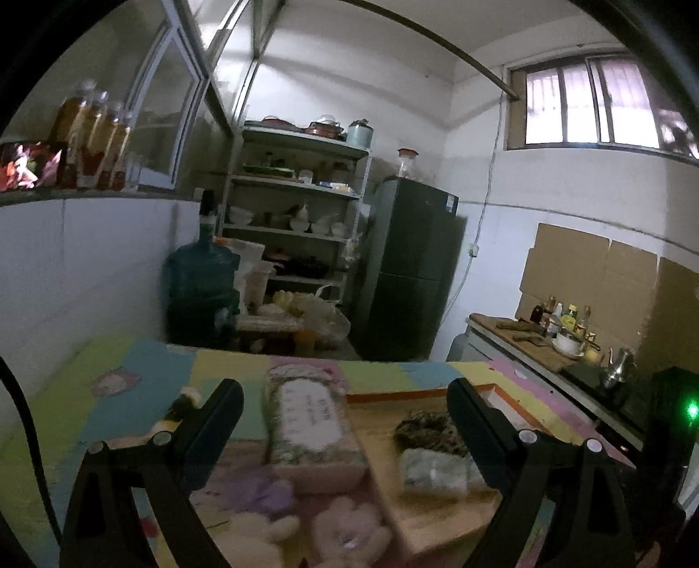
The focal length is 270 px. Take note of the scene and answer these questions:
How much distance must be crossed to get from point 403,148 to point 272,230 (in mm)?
1361

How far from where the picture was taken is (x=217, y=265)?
2.857ft

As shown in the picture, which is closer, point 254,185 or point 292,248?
point 254,185

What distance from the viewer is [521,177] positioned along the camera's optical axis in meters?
1.50

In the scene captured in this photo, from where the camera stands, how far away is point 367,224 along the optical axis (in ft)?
7.49

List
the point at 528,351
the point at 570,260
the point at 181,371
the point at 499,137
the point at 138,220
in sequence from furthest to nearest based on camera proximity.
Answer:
the point at 499,137 → the point at 570,260 → the point at 528,351 → the point at 138,220 → the point at 181,371

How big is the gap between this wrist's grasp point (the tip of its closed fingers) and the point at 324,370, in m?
0.33

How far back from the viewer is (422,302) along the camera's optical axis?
7.108 feet

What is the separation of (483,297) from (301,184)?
63.09 inches

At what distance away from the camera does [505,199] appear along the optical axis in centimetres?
167.0

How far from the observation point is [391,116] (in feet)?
6.81

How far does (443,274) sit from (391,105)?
171.9 centimetres

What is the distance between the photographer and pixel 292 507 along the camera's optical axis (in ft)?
0.55

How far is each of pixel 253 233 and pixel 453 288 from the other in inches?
68.38

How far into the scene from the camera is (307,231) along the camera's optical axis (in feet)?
6.39

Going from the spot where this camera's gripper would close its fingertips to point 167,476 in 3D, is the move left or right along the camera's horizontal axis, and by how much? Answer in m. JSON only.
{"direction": "left", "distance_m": 0.048}

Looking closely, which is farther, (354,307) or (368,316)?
(354,307)

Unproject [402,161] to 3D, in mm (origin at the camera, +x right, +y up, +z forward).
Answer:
(478, 1253, 2069)

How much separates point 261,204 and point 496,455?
2.19 m

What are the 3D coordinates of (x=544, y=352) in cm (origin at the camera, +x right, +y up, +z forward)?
(88.2, -21.4, 94.8)

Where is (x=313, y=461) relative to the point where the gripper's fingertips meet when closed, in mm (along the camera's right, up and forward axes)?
(-29, -99, 69)

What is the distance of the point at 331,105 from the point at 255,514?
261.9 centimetres

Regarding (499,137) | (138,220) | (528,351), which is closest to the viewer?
(138,220)

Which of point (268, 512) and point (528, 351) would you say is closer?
point (268, 512)

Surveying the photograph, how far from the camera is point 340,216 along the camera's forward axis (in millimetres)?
2112

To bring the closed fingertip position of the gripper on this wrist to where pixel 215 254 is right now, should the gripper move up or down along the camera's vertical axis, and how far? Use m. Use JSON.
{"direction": "up", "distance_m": 0.217}

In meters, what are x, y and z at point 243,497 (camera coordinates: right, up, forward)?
(-0.081, -0.150, 0.158)
